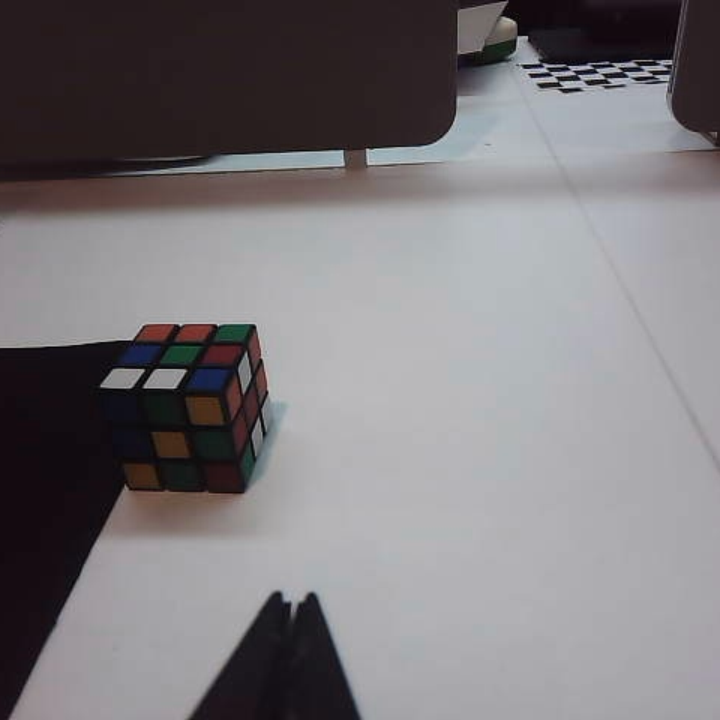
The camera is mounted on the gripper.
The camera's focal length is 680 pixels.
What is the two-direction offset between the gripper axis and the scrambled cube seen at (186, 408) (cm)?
6.9 centimetres to the left, then 8.9 centimetres down
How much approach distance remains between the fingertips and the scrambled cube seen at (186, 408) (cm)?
17.3 centimetres
